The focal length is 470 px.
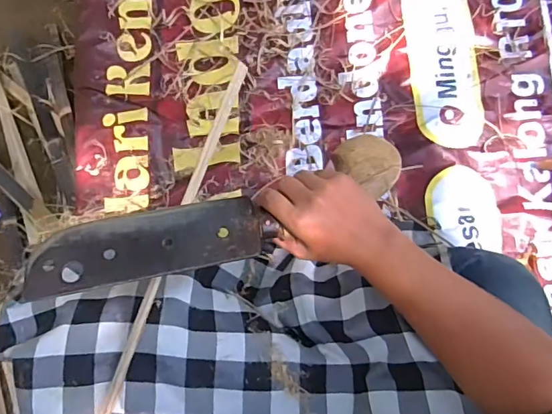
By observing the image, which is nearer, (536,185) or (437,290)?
(437,290)

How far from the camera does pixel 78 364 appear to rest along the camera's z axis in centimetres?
46.1

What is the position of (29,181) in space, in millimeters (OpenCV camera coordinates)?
(-552, -56, 1080)

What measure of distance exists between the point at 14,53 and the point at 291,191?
1052 mm

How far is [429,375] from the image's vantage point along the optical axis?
1.422ft

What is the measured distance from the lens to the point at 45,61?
45.60 inches

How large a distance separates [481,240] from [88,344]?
0.498 metres

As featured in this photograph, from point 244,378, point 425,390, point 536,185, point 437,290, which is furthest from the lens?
point 536,185

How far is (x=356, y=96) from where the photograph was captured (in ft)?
2.329

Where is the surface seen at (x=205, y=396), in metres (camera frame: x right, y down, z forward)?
(-0.071, 0.192, 0.479)

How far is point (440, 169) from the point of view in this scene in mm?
659

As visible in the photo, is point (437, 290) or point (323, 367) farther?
point (323, 367)

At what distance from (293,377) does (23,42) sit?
45.24 inches

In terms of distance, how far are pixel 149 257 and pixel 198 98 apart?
0.354m

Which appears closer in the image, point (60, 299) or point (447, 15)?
point (60, 299)

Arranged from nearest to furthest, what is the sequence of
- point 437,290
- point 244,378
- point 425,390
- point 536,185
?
point 437,290
point 425,390
point 244,378
point 536,185

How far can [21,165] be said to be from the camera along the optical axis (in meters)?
1.088

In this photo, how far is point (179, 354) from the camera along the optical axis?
0.474 meters

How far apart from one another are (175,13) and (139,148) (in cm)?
22.9

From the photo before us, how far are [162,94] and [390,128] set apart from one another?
354mm

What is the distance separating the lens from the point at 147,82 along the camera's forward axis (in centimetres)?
74.7

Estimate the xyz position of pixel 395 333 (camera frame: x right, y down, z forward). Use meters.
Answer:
(0.114, 0.121, 0.442)

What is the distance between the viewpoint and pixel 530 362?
354 millimetres
